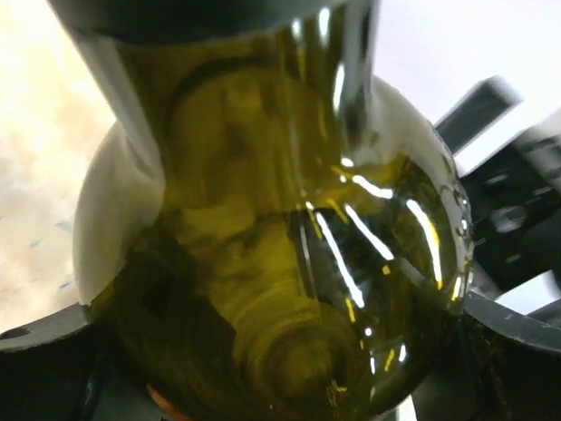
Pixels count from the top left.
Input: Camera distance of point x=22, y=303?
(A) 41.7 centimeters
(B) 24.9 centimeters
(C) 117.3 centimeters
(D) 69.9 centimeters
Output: (B)
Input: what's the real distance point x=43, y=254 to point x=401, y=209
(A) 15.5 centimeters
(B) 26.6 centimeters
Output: (B)
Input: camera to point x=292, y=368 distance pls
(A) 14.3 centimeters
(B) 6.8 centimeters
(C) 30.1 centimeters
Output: (B)
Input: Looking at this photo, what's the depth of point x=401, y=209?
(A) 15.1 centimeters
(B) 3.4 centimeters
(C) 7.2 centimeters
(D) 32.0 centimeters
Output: (C)
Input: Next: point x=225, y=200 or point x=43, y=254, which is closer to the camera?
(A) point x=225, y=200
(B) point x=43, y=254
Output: (A)
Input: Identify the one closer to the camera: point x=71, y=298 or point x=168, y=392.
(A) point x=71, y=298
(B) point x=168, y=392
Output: (B)
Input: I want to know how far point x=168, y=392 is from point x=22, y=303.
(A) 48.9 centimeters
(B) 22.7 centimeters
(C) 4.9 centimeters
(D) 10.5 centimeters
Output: (B)
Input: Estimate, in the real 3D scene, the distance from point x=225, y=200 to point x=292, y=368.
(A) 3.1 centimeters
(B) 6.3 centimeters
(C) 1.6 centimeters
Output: (A)
